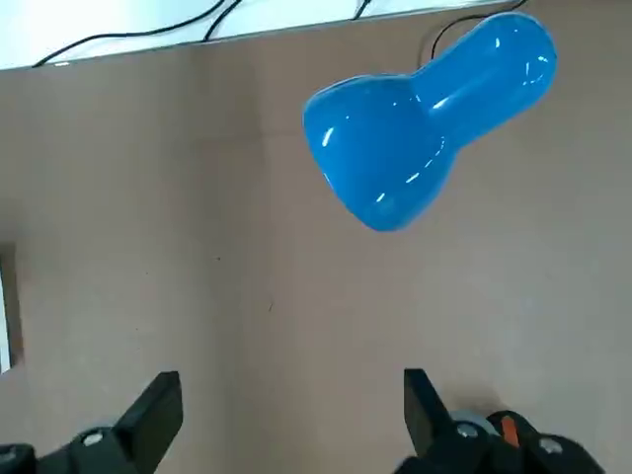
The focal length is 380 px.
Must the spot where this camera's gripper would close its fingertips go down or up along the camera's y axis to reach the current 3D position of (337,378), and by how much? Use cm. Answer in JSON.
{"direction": "down", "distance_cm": 14.6}

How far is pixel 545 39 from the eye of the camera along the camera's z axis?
19.8 cm

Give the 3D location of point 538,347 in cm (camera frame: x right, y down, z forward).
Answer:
(31.8, 15.6, 54.5)

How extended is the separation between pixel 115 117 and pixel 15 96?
14.3 cm

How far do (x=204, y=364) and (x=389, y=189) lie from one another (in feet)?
1.419

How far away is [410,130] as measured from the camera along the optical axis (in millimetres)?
219

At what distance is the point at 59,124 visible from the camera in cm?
53.6

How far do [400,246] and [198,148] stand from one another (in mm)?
315

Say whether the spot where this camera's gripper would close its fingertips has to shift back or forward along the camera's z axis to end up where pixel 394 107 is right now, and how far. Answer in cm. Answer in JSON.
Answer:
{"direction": "forward", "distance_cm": 6.4}

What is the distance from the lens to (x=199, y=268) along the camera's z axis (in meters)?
0.542

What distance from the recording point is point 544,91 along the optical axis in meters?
0.204

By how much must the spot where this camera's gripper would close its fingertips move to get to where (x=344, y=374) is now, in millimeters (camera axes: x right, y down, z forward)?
(47, 140, 391)

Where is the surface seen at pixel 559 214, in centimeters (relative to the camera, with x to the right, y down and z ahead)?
(34.3, -3.4, 53.8)

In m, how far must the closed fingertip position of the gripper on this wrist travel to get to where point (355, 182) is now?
0.117

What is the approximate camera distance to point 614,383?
54.6cm

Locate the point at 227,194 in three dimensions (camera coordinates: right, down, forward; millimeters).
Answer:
(-126, -63, 538)

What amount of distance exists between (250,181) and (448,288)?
31.9 centimetres

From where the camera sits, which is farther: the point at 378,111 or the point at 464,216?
the point at 464,216

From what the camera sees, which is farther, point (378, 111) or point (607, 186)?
point (607, 186)

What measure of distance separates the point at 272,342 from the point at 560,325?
41.4cm

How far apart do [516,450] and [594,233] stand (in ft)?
1.850

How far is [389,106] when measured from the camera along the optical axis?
220mm

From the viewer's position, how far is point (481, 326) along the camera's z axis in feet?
1.785

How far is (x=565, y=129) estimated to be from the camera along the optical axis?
534mm
